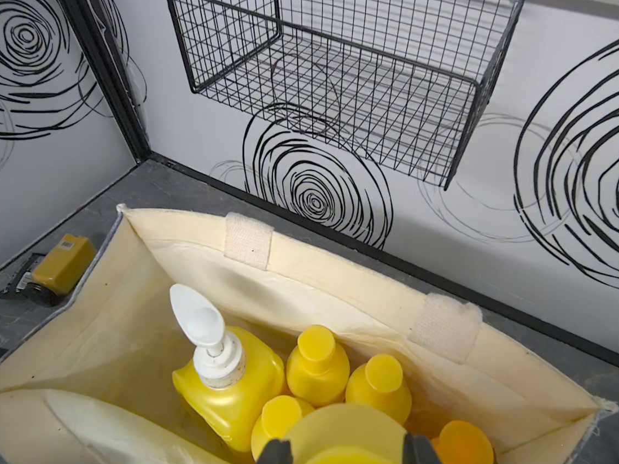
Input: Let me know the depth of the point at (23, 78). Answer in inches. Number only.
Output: 25.7
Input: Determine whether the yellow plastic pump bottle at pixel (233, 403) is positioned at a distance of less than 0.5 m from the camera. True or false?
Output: true
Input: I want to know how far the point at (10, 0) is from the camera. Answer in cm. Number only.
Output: 60.7
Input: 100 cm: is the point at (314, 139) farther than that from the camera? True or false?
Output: false
